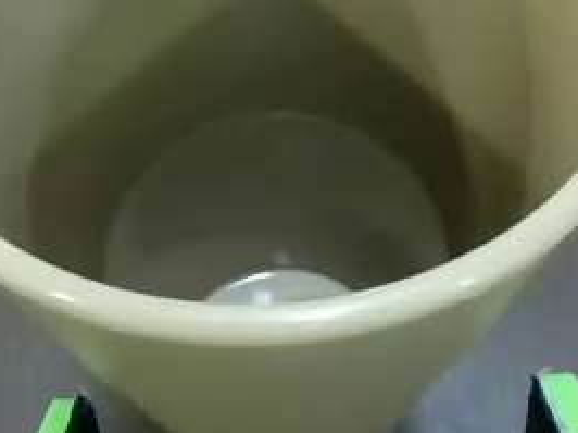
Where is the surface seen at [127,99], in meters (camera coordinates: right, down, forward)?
(-0.028, -0.020, 0.135)

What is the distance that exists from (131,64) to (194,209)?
0.037m

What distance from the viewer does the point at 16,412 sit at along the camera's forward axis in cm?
21.6

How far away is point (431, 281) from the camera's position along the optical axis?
0.204 ft

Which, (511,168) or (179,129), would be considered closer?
(511,168)

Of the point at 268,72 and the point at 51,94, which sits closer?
the point at 51,94

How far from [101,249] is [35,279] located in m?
0.087

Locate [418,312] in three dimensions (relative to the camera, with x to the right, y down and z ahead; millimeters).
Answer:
(10, 8, 62)

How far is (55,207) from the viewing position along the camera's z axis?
125 mm

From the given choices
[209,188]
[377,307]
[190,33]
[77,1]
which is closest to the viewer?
[377,307]

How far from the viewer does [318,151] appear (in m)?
0.157

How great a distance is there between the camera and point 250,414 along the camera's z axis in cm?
8.9

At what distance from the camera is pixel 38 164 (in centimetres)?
11.5

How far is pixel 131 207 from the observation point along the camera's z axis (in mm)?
152

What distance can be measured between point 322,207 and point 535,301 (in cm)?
10.4

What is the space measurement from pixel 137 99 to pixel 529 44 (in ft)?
0.223

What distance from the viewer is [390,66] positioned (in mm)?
138
